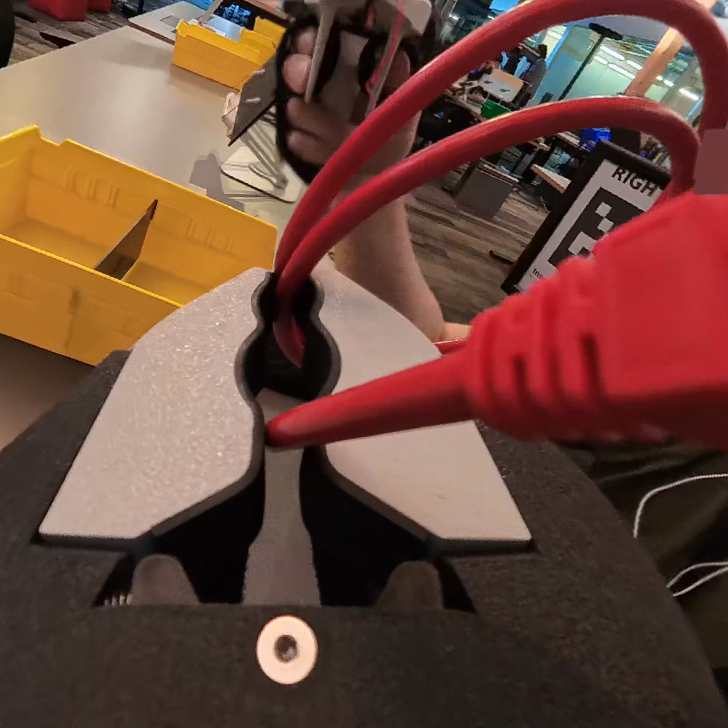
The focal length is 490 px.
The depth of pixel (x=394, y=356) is 97 millimeters.
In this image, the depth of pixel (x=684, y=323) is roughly 48 millimeters.
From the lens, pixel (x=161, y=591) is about 58 millimeters away.
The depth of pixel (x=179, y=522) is 65 millimeters.
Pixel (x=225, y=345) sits 94 millimeters from the camera.
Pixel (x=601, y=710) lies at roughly 54 millimeters from the camera.
